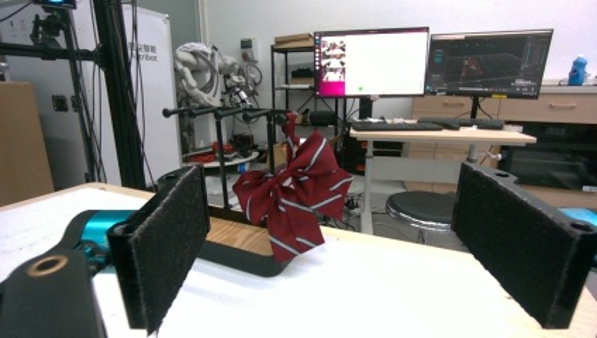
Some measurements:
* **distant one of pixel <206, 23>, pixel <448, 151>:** pixel <206, 23>
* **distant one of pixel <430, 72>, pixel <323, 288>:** pixel <430, 72>
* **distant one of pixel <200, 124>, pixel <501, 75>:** pixel <200, 124>
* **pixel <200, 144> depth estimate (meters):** 3.29
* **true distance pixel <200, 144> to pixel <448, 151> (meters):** 2.40
